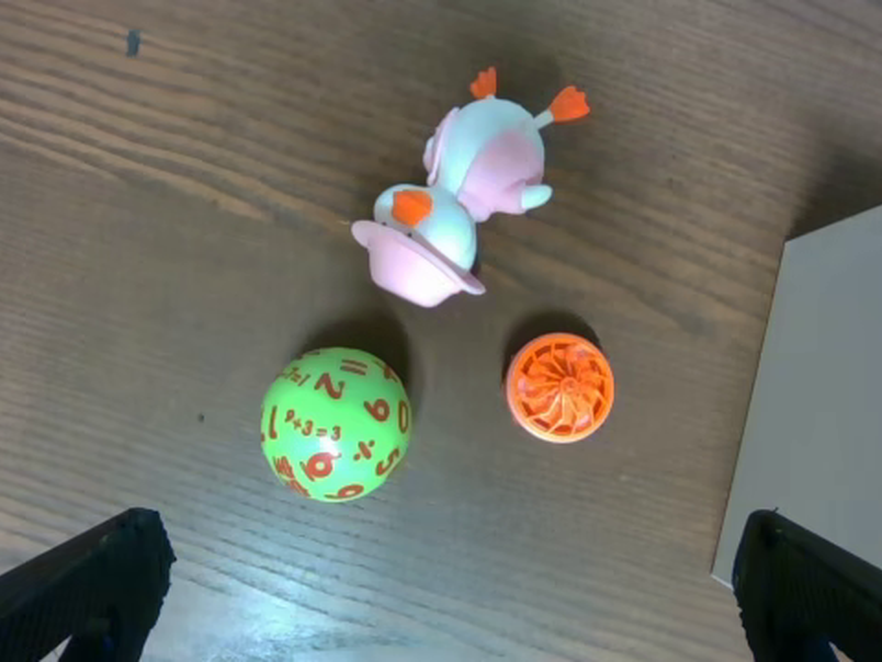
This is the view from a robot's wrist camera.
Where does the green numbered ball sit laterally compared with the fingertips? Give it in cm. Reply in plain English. It's 4.0 cm left.
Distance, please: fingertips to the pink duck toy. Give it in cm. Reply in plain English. About 20.8 cm straight-line.
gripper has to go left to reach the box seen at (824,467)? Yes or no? No.
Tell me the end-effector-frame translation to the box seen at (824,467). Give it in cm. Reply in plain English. Move 16.1 cm right, 8.9 cm down and 12.8 cm forward.
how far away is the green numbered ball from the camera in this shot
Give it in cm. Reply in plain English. Roughly 23.1 cm.
